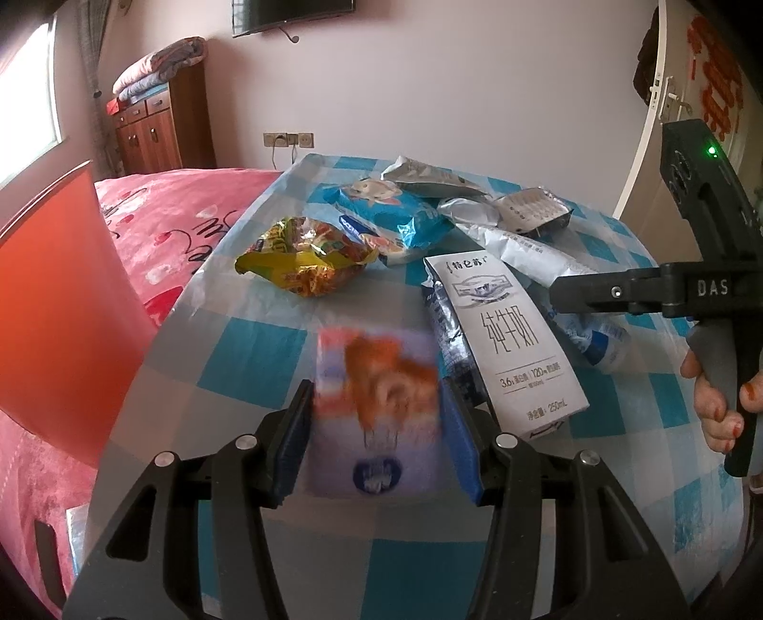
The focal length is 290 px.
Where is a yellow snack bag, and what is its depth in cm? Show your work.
Location: (305, 257)
Endpoints: (294, 292), (320, 220)
Span in the image = sqrt((320 - 294)^2 + (292 - 220)^2) = 77 px
True span: about 5.2 cm
Depth = focal length * true span / span in the image = 290 * 5.2 / 77 = 19.6 cm
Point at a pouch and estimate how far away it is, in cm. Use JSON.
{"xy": [524, 253], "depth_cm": 15.8}
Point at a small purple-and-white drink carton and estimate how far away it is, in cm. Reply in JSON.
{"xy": [376, 400], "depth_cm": 9.8}
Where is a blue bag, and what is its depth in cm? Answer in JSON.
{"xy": [391, 214], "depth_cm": 21.2}
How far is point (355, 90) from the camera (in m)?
1.130
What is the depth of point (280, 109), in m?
1.283
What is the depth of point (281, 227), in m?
0.190
